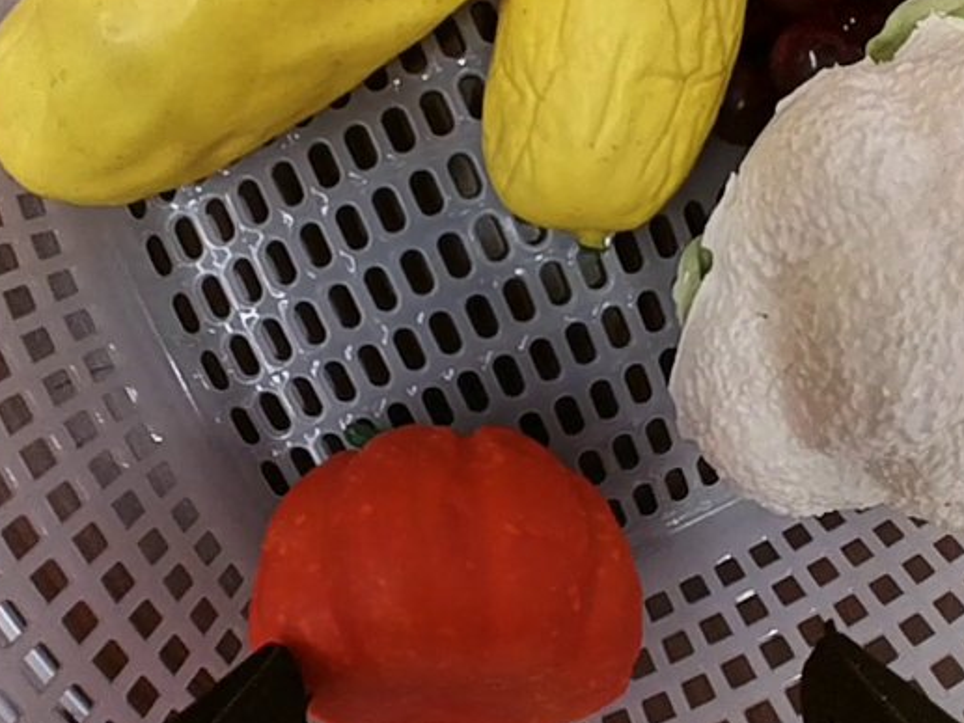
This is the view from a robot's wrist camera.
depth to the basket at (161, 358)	13.6 centimetres
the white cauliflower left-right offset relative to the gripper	right 5.1 centimetres
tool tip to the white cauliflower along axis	1.4 centimetres
